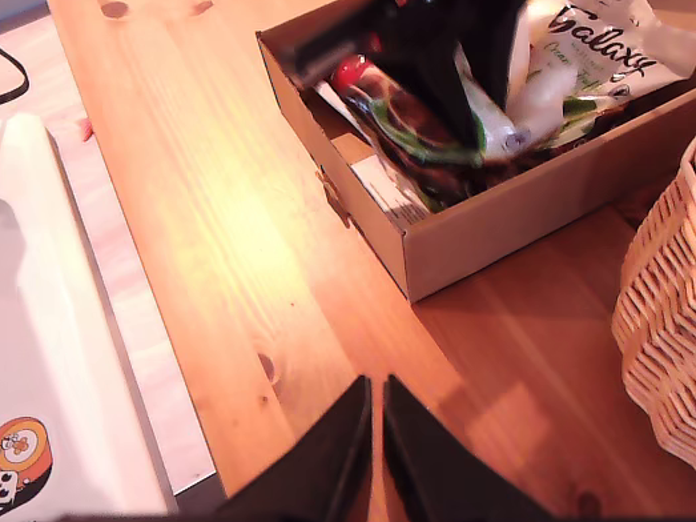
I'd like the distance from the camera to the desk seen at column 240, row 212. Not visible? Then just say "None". ~41 centimetres
